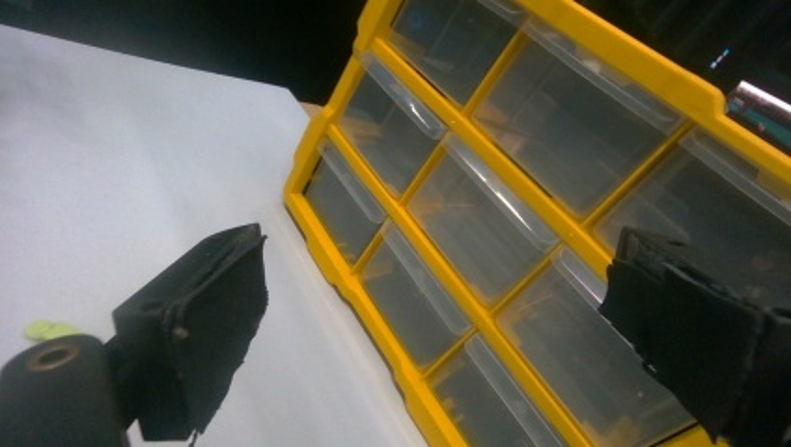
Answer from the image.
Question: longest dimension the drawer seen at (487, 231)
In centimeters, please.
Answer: About 10.9 centimeters

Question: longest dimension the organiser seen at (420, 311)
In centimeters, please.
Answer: About 10.9 centimeters

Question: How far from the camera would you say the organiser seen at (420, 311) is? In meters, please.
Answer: About 0.351 meters

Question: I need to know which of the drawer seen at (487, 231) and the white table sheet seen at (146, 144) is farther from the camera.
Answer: The white table sheet

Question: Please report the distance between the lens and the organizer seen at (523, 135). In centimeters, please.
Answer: About 28.2 centimeters

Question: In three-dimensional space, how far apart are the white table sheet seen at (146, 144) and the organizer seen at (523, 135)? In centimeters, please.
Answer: About 38.3 centimeters

